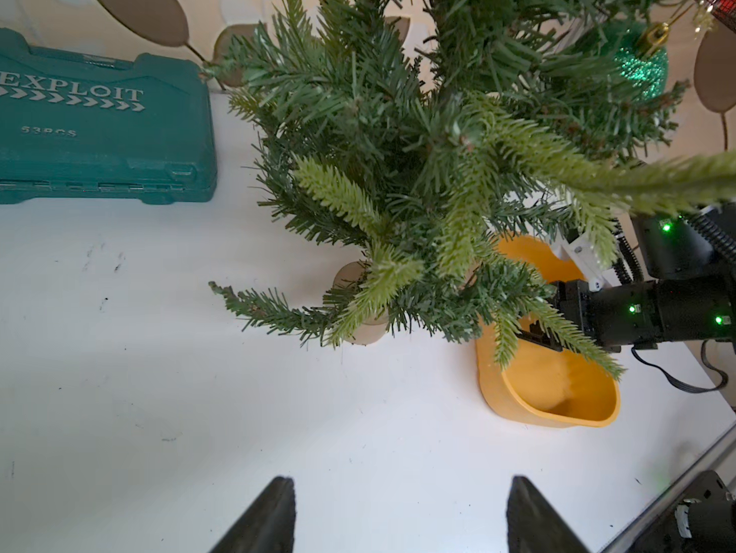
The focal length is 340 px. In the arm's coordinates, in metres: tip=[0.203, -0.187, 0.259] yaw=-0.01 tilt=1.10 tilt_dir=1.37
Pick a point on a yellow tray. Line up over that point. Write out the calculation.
Yellow tray: at (553, 390)
Going straight down, the gripper lands at: (296, 530)
Offset right in the image ≈ 0.303 m
Offset up in the image ≈ 0.150 m
Image right, in the arm's axes = (cos(yaw), sin(yaw)) = (cos(-0.01), sin(-0.01)) = (1.000, -0.010)
Image up, in the arm's axes = (-sin(yaw), cos(yaw)) = (0.010, 1.000)
Move = offset right × image right + offset up × image up = 0.303 × (1.000, -0.010) + 0.150 × (0.010, 1.000) = (0.304, 0.147) m
Goal = tip + move = (0.203, -0.187) + (0.304, 0.147) = (0.507, -0.040) m
Length of the move = √(0.304² + 0.147²) = 0.338 m
Lined up before moving (within 0.02 m)? 0.338 ≥ 0.02, so no
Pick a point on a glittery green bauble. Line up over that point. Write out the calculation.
Glittery green bauble: at (621, 35)
Going straight down, the gripper lands at: (296, 530)
Offset right in the image ≈ 0.077 m
Offset up in the image ≈ 0.170 m
Image right, in the arm's axes = (cos(yaw), sin(yaw)) = (cos(-0.01), sin(-0.01)) = (1.000, -0.010)
Image up, in the arm's axes = (-sin(yaw), cos(yaw)) = (0.010, 1.000)
Move = offset right × image right + offset up × image up = 0.077 × (1.000, -0.010) + 0.170 × (0.010, 1.000) = (0.079, 0.169) m
Goal = tip + move = (0.203, -0.187) + (0.079, 0.169) = (0.282, -0.018) m
Length of the move = √(0.079² + 0.169²) = 0.187 m
Lined up before moving (within 0.02 m)? 0.187 ≥ 0.02, so no
